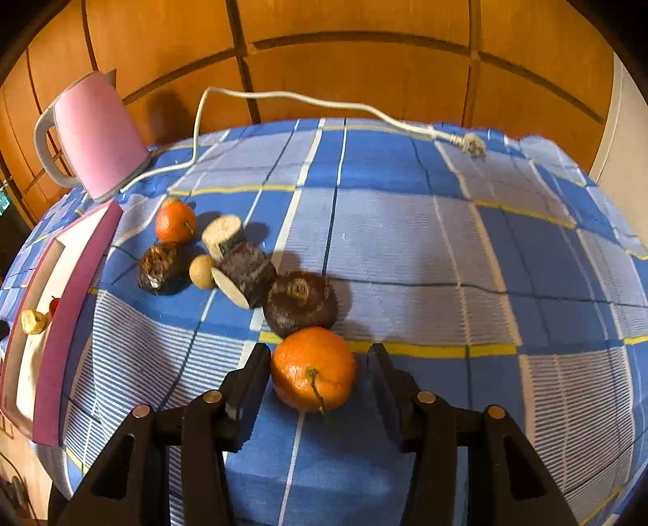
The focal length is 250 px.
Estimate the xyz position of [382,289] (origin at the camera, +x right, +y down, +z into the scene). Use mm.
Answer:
(42, 4, 158)

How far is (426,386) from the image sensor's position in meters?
0.117

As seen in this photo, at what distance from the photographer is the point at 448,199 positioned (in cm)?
20.7

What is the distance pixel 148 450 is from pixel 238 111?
49.6 cm

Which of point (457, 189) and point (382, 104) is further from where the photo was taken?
point (382, 104)

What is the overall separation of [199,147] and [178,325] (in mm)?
338

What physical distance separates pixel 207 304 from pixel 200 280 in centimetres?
1.7

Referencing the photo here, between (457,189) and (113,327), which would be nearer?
(113,327)

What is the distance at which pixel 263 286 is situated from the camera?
0.144 metres

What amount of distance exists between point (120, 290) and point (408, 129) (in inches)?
15.60

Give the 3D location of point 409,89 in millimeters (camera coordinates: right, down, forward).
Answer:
(148, -316, 296)

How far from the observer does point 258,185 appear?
24.5 centimetres

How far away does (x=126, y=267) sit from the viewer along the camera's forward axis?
6.89 inches

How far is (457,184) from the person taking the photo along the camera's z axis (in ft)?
0.727

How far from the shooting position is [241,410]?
7.2 cm

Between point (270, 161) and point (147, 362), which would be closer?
point (147, 362)

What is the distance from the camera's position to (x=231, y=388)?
0.082 meters
